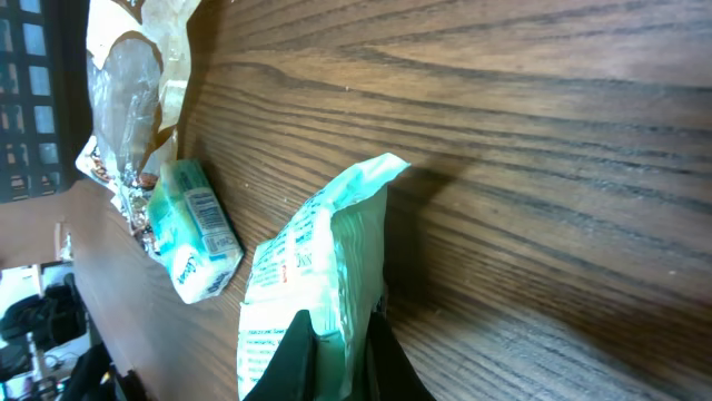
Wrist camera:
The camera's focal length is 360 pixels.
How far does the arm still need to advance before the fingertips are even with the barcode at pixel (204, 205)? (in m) 0.117m
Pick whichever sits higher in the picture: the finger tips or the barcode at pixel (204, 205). the barcode at pixel (204, 205)
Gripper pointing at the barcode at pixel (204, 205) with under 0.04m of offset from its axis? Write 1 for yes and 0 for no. 0
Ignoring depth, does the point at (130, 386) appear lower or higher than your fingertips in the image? lower
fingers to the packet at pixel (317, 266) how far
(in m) 0.022m
